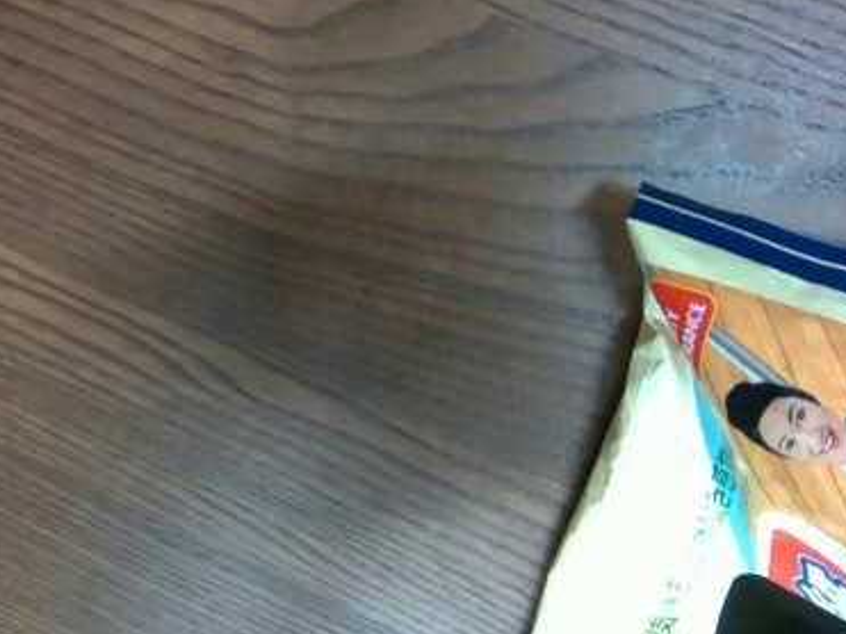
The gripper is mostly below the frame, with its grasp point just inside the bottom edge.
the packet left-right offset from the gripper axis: Right 14.4 centimeters
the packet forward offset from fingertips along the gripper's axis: 10.4 centimeters
